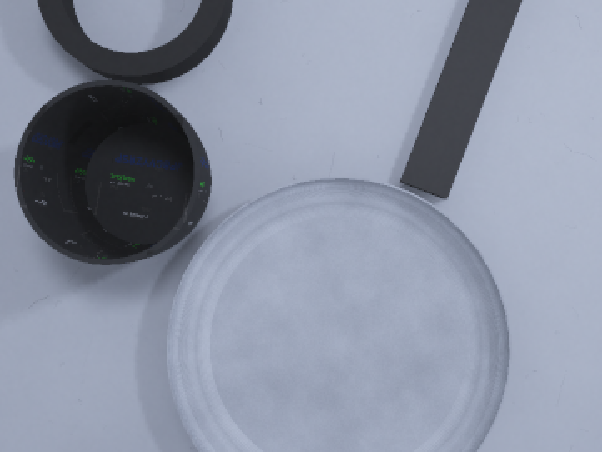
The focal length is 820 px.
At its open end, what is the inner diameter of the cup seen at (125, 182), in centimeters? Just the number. 7.7
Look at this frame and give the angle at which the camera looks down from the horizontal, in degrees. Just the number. 88
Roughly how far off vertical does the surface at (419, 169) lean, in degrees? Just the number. 90
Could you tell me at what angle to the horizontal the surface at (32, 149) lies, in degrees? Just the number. 88
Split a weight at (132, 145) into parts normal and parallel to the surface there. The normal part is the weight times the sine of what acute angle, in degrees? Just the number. 90
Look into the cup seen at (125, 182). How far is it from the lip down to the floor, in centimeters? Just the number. 7.7
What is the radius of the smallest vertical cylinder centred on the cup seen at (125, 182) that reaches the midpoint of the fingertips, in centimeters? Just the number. 12.2
